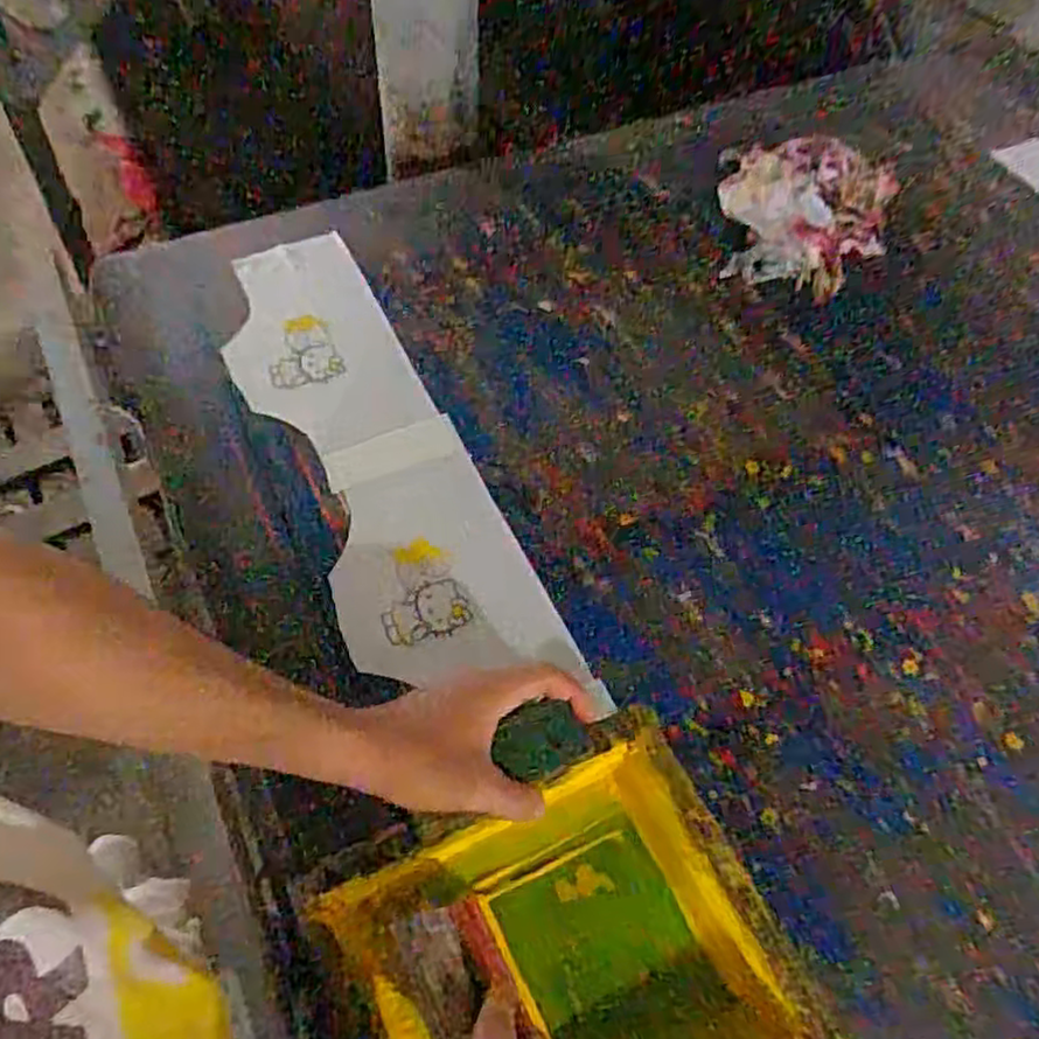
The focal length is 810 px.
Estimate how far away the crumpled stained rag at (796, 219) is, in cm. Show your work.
Endpoints: (716, 189), (899, 189)
Real size ~ 19.6 cm
Size in pixels = 899 - 716 = 183 px
Distance = focal length * real size / size in pixels = 810 * 19.6 / 183 = 86.8 cm
